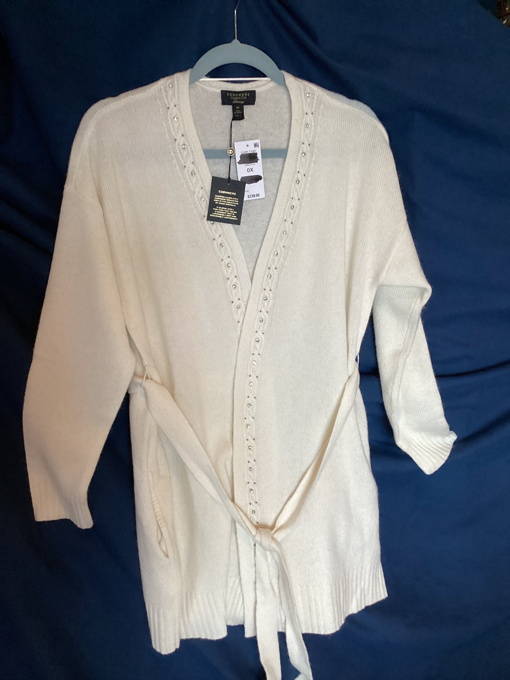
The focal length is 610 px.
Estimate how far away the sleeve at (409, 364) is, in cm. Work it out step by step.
Endpoints: (395, 248), (433, 472)
Physical size ~ 34.1 cm
Size in the image = sqrt((433 - 395)**2 + (472 - 248)**2) = 227 px
Depth = focal length * physical size / size in the image = 610 * 34.1 / 227 = 91.6 cm
